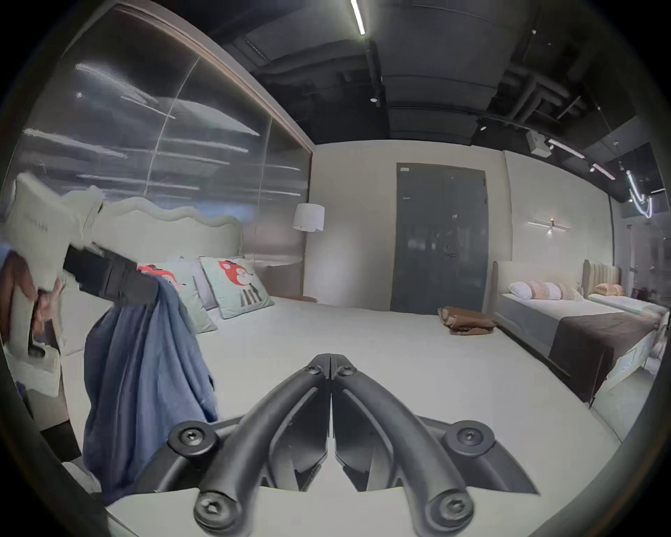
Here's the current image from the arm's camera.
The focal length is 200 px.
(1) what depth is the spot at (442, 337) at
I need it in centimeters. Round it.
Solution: Roughly 82cm.
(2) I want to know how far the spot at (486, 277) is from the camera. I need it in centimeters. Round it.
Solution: Roughly 241cm.
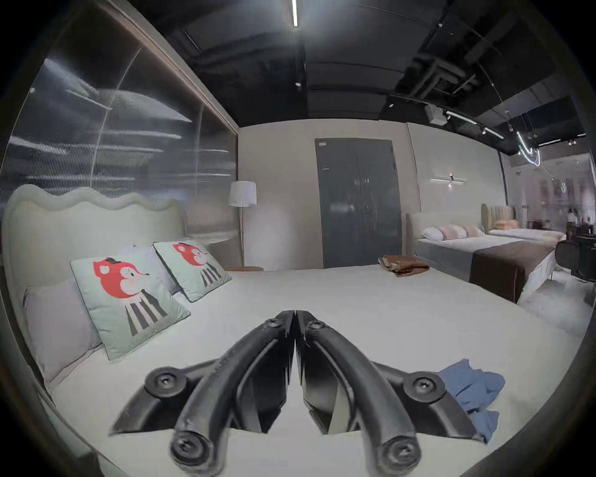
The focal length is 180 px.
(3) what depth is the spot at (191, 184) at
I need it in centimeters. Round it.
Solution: Roughly 159cm.
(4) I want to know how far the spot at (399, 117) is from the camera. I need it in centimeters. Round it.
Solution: Roughly 262cm.
